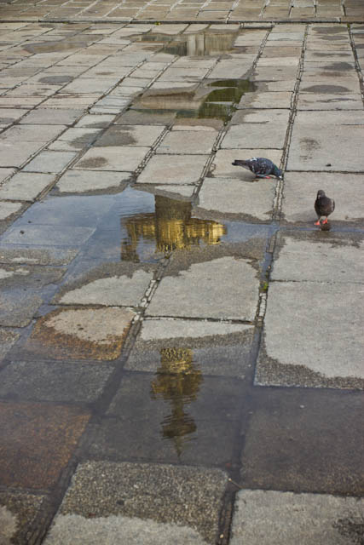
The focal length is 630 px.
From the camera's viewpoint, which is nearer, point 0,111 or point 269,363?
point 269,363

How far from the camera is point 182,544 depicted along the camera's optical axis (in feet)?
9.18

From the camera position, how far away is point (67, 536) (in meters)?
2.87

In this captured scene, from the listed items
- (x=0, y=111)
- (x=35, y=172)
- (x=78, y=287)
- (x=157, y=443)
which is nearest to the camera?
(x=157, y=443)

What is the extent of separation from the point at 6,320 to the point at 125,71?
8.68 meters

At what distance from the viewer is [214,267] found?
5.20 metres

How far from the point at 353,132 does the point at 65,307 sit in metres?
5.31

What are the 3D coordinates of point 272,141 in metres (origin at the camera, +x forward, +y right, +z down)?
(8.19, 1.18, -1.71)

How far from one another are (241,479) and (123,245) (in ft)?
9.73

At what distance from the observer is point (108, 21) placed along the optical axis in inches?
691

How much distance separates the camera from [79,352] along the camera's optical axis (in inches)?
165

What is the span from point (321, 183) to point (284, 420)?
3.90 meters

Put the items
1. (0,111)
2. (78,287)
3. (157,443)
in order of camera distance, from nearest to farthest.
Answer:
(157,443)
(78,287)
(0,111)

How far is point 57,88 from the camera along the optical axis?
11117 mm

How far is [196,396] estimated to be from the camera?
3738 millimetres

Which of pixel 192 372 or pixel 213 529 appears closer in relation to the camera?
pixel 213 529

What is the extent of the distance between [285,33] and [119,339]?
521 inches

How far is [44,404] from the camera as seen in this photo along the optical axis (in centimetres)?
371

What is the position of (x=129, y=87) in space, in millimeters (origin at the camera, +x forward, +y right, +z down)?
(10984, -927, -3253)

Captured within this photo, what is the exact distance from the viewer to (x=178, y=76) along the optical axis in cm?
1164

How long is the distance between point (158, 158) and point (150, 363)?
418 cm

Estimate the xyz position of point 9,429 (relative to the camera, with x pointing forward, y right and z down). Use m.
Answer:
(3.52, -0.97, 0.89)

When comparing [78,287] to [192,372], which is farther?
[78,287]
